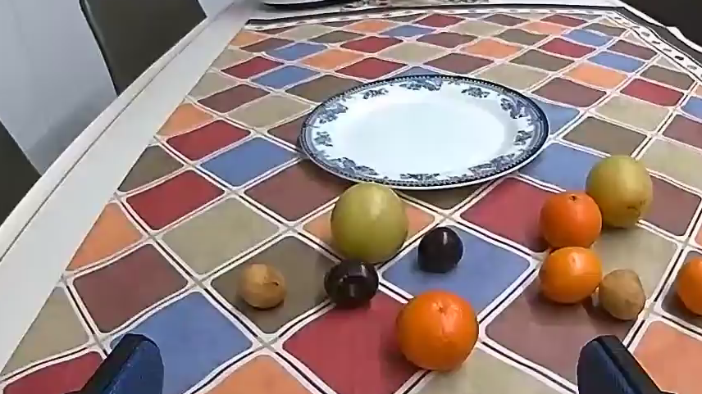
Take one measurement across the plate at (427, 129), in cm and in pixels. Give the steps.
True span ~ 21.6 cm
Edges: (301, 131), (548, 131)
Span in pixels = 548 - 301 = 247 px
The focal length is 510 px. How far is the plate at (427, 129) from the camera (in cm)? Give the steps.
Depth = focal length * true span / span in pixels = 510 * 21.6 / 247 = 44.6 cm
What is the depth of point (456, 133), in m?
0.444
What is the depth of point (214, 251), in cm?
33.4
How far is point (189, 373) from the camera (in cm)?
24.8
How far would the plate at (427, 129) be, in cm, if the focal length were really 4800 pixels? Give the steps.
Depth = focal length * true span / span in pixels = 4800 * 21.6 / 247 = 419.8 cm
